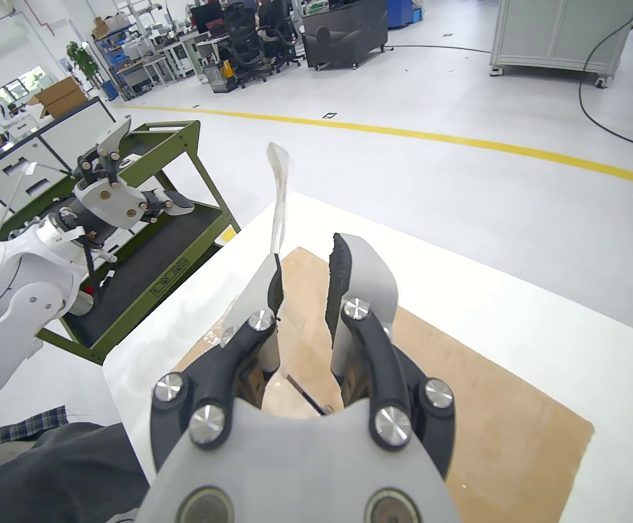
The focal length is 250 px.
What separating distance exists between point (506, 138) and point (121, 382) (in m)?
2.229

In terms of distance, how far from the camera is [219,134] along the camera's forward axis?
269.5 centimetres

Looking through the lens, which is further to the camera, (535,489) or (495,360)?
(495,360)

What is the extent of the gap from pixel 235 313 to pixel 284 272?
21.2 cm

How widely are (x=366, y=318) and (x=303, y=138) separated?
237.2 cm

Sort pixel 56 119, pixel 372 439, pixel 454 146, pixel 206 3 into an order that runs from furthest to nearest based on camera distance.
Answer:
pixel 206 3 > pixel 454 146 > pixel 56 119 > pixel 372 439

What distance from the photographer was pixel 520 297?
1.223 ft

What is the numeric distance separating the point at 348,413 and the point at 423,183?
5.304ft

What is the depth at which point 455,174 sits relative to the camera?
57.09 inches

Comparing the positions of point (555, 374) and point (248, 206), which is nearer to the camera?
point (555, 374)

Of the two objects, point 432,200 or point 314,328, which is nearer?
point 314,328

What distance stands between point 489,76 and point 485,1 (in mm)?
4115

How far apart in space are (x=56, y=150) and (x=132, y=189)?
138.4 centimetres

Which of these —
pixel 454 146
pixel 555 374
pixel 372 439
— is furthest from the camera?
pixel 454 146

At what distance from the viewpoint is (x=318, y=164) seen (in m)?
1.854

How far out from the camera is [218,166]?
2216 mm

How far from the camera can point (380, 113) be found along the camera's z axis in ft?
7.012

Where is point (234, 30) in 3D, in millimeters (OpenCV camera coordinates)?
(-1241, -3485, 3368)

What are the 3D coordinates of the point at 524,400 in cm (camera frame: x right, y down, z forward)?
(15.4, 10.3, 17.5)

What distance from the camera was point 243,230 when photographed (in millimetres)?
613

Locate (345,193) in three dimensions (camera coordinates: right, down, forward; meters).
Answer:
(0.172, -0.441, 1.572)

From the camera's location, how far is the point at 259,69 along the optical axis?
12.217 ft

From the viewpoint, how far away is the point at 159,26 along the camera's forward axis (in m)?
4.289
